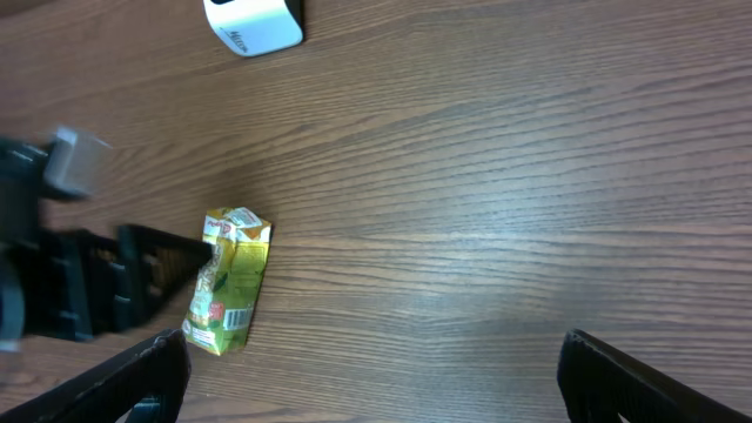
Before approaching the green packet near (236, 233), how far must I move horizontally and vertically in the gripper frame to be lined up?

Shift 132 mm to the left and 102 mm down.

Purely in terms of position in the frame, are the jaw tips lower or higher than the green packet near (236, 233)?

The jaw tips are lower in the frame.

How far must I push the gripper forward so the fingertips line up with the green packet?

Something like 251 mm.

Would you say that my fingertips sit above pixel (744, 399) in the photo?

Yes.

